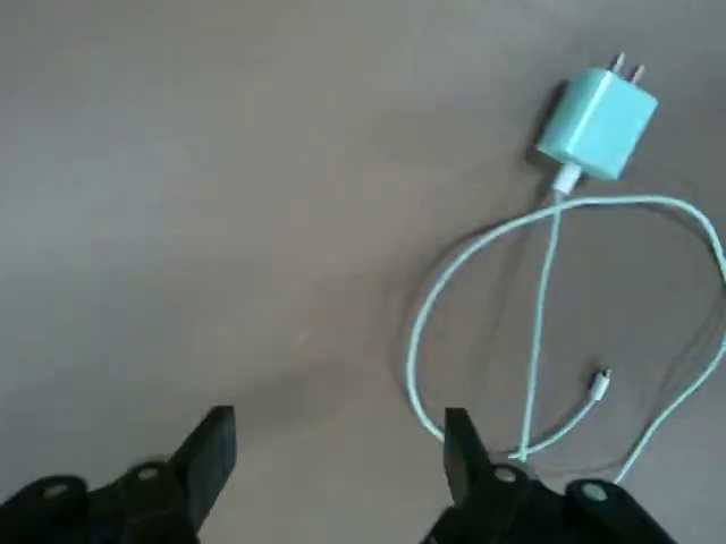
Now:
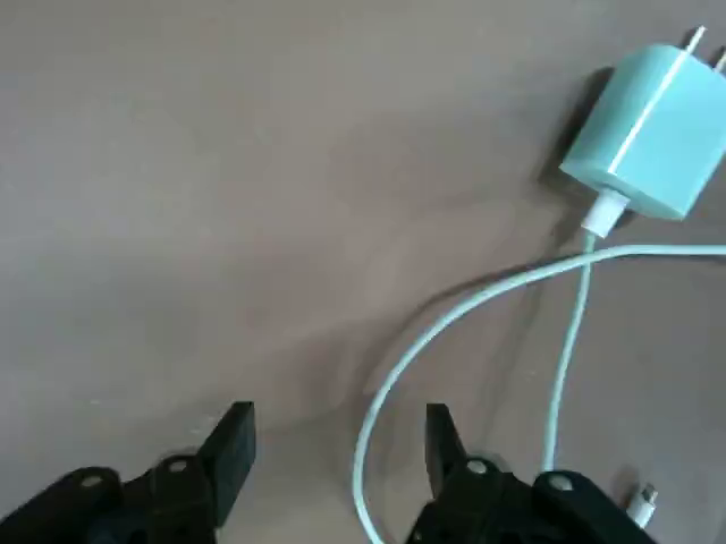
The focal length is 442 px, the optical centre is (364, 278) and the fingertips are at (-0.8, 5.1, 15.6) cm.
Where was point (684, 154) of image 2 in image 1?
[612, 137]
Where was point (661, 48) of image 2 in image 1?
[597, 69]
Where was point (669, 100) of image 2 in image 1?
[603, 104]
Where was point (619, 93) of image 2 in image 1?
[571, 99]
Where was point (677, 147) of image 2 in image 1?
[608, 133]
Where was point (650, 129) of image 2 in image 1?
[593, 123]
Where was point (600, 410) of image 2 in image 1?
[571, 316]
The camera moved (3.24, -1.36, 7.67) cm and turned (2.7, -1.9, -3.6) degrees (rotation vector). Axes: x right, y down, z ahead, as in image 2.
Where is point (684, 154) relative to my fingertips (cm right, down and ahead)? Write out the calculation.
In image 1: (612, 137)
Lens distortion: small
With the camera's turn undone = (612, 137) rotated by (-2.7, 1.9, 3.6) degrees = (636, 173)
Disparity in x = 636 - 684 = -48 px
Pixels from centre = 636 - 364 = 272 px
Depth = (focal length × move right - pixels from centre × move ahead) / disparity = (442 × 3.24 - 272 × 7.67) / (-48) = (1432.08 - 2086.24) / (-48) = -654.16 / (-48) = 13.6 cm
Right of the camera = (x - centre x) × depth / focal length = (684 - 364) × 13.6 / 442 = 9.8 cm
Down from the camera = (y - centre y) × depth / focal length = (154 - 278) × 13.6 / 442 = -3.8 cm
Offset = (right, down, depth) - fingertips = (9.8, -3.8, 13.6) - (-0.8, 5.1, 15.6) = (10.6, -8.9, -2.0) cm
Would the fingertips close on that exact spot? no
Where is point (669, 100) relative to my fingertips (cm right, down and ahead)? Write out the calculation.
In image 1: (603, 104)
Lens distortion: small
With the camera's turn undone = (603, 104) rotated by (-2.7, 1.9, 3.6) degrees = (628, 140)
Disparity in x = 628 - 669 = -41 px
Pixels from centre = 628 - 364 = 264 px
Depth = (focal length × move right - pixels from centre × move ahead) / disparity = (442 × 3.24 - 264 × 7.67) / (-41) = (1432.08 - 2024.88) / (-41) = -592.8 / (-41) = 14.5 cm
Right of the camera ≈ 10.2 cm
Down from the camera ≈ -5.9 cm
Offset = (right, down, depth) - fingertips = (10.2, -5.9, 14.5) - (-0.8, 5.1, 15.6) = (11.0, -11.0, -1.1) cm
Would the fingertips close on that exact spot? no
